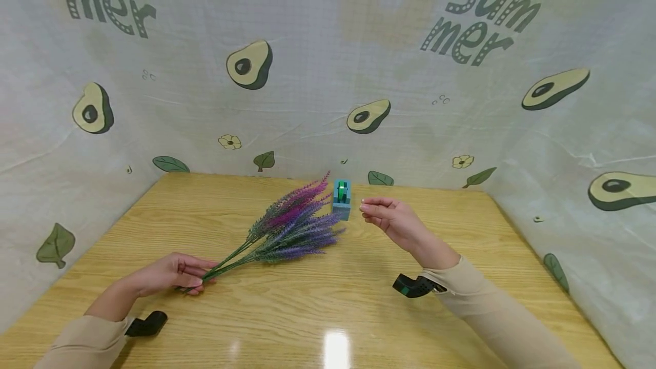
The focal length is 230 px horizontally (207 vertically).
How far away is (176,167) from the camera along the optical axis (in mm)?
711

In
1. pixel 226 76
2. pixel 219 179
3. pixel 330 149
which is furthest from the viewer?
pixel 219 179

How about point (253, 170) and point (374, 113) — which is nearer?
point (374, 113)

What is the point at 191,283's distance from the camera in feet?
1.36

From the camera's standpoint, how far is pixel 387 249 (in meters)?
0.54

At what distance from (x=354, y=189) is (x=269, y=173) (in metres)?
0.26

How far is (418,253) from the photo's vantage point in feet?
1.14

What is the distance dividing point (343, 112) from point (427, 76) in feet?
0.61

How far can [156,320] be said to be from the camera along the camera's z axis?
1.228ft

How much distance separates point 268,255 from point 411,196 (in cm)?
44.8

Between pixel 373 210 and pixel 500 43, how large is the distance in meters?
0.41

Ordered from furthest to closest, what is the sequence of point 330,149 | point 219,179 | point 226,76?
point 219,179
point 330,149
point 226,76

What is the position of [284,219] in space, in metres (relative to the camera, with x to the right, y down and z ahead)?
(-0.083, 0.074, 0.453)

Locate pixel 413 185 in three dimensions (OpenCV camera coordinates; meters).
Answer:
(0.265, 0.002, 0.717)

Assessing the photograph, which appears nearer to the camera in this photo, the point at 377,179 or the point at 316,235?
the point at 316,235

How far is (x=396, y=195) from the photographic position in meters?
0.69

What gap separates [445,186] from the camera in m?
0.72

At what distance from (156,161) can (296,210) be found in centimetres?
49.3

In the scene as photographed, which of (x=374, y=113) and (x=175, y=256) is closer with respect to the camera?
(x=175, y=256)

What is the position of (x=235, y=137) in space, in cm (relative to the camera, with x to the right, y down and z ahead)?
(-23.7, -13.7, 60.7)

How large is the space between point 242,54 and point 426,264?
518mm

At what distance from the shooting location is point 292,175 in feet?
2.36

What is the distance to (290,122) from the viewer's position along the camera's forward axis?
562mm
